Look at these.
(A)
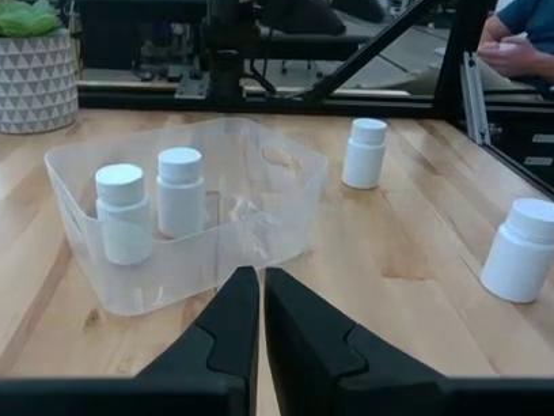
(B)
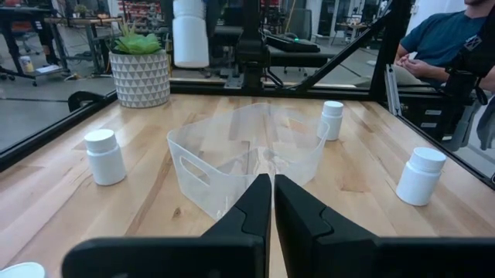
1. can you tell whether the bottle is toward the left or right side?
left
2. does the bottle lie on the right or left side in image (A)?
right
